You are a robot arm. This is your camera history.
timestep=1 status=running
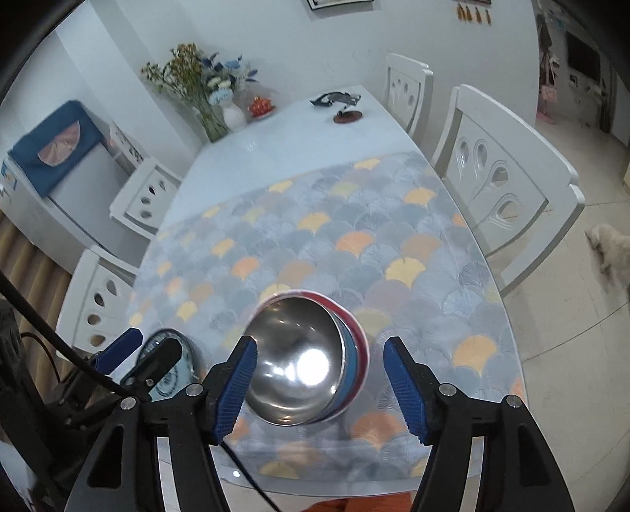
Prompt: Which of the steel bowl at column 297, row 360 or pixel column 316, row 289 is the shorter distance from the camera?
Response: steel bowl at column 297, row 360

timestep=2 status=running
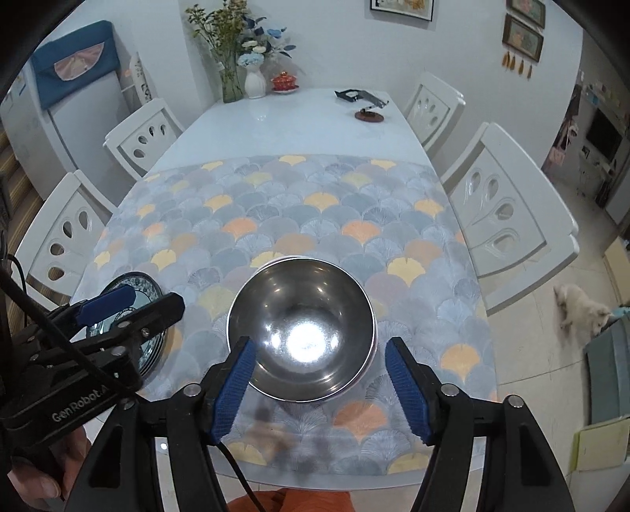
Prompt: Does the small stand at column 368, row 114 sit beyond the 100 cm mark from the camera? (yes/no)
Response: No

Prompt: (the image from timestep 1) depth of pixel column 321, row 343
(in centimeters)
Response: 19.3

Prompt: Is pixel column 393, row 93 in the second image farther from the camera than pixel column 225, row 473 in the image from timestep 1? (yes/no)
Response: Yes

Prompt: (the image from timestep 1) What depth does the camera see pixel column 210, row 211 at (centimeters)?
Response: 52.9

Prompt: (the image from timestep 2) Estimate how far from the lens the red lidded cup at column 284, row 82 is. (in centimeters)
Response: 70.7

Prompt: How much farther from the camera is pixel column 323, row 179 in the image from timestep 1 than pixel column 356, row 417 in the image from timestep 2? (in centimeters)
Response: 23.0

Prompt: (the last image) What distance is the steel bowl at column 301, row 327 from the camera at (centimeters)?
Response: 21.2

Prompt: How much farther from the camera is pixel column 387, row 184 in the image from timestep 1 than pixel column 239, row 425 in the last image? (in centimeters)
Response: 17.2

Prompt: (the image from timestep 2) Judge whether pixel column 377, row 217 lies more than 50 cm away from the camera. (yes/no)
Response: No

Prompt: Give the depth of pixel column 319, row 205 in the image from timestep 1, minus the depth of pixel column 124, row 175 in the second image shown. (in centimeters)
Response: -11.7

